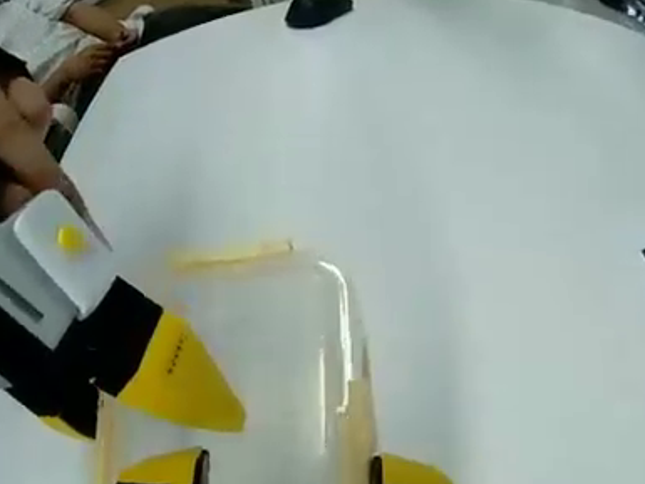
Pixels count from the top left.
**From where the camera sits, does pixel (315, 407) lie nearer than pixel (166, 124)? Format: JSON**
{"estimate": true}

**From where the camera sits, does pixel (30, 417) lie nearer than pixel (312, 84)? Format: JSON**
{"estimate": true}

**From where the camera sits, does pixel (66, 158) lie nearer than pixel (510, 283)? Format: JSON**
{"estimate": false}

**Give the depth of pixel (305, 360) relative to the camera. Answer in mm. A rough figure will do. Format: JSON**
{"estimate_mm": 199}

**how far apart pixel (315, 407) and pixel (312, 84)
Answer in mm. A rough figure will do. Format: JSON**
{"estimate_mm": 298}

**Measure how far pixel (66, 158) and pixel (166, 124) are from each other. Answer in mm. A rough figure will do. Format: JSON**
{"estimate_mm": 167}

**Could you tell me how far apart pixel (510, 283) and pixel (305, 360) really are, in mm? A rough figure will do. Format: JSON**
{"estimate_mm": 139}

